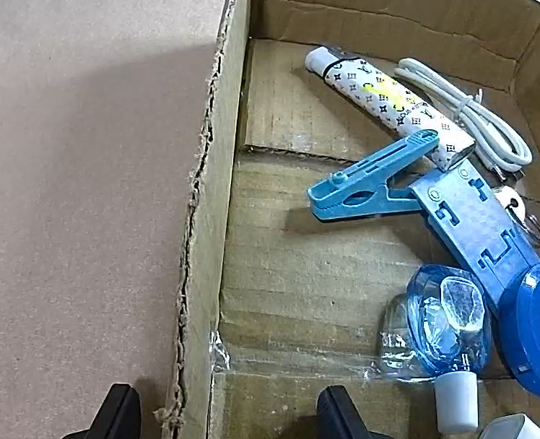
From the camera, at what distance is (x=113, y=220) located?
0.514 feet

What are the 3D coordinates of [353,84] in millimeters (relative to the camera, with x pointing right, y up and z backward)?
(37, 59, -186)

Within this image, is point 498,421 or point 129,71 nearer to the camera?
point 498,421

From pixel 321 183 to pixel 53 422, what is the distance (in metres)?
0.124

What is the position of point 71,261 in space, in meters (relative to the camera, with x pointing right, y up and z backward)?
(-0.070, -0.014, -0.146)

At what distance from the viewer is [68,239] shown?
0.493ft

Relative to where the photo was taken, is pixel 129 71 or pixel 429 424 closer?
pixel 429 424

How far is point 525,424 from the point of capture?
107 millimetres

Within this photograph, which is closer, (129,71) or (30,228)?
(30,228)

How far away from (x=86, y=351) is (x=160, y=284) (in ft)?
0.112

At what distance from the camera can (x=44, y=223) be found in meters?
0.152

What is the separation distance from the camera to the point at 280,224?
16.2cm

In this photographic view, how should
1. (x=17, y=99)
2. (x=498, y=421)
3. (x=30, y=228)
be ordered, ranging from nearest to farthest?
(x=498, y=421) < (x=30, y=228) < (x=17, y=99)

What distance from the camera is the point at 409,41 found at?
217 millimetres

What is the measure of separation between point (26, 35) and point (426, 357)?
0.254 m

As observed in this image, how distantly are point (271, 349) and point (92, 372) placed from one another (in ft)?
0.192

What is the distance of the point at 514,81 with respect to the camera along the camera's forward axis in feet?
0.740

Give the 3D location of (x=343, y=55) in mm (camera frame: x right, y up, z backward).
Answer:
(35, 77, -197)

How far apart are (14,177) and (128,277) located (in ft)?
0.228

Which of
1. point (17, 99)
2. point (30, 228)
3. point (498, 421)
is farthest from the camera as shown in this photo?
point (17, 99)

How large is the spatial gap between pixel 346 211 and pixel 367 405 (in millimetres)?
68

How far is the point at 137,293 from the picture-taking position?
5.65 inches

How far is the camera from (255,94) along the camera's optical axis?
0.192 m
